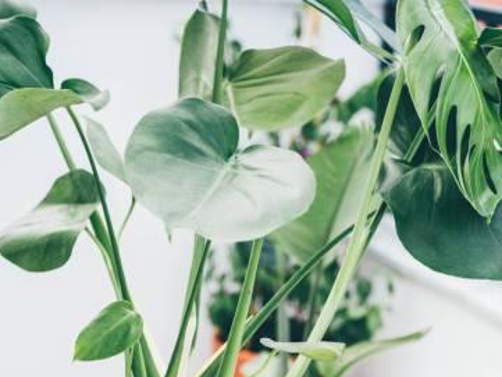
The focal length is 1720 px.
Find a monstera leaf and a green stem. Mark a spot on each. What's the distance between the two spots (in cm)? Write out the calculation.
Monstera leaf: at (213, 174), depth ≈ 138.6 cm
Green stem: at (338, 285), depth ≈ 157.9 cm
Offset in the image plane ≈ 13.6 cm
Depth offset = 157.9 - 138.6 = 19.3 cm
Straight-line distance = √(offset in the image plane² + depth offset²) = √(13.6² + 19.3²) = 23.6 cm
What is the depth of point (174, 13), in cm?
297.1
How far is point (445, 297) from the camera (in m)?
2.801
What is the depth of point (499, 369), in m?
2.648
